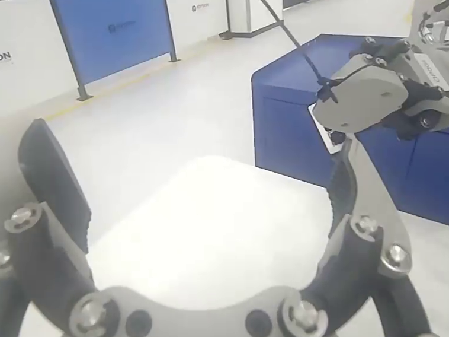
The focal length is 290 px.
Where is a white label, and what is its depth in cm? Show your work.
Position in the image: (433, 75)
Endpoints: (417, 53), (442, 89)
Apparent span = √((442 - 417)² + (89 - 53)²) = 44 px
Actual span ≈ 3.3 cm
Depth = focal length × actual span / apparent span = 290 × 3.3 / 44 = 21.8 cm
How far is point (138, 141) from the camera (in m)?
2.115
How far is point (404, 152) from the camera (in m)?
0.462
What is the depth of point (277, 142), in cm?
61.5
